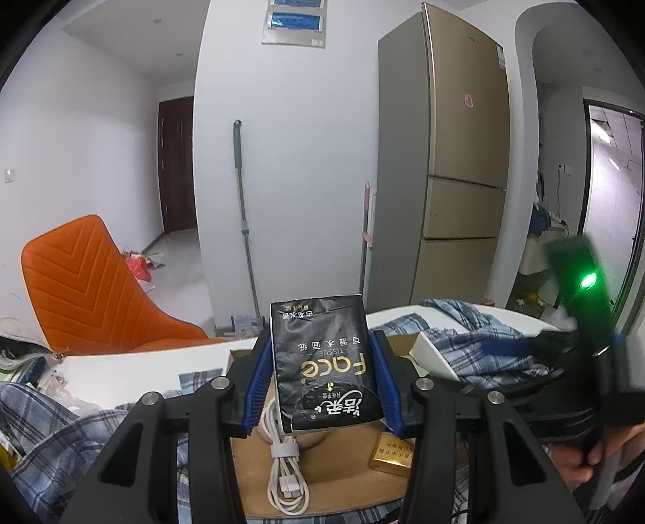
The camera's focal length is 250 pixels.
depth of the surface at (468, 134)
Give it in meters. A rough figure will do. 0.76
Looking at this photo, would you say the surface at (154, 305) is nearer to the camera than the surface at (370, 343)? nope
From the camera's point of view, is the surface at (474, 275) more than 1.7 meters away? nope
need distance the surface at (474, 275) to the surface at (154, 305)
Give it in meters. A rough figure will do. 1.40
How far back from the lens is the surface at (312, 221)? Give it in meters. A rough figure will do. 1.29
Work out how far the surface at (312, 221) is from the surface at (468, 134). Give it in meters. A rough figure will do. 0.88
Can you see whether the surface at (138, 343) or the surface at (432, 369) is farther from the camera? surface at (138, 343)
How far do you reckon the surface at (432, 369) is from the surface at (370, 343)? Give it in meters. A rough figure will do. 0.21
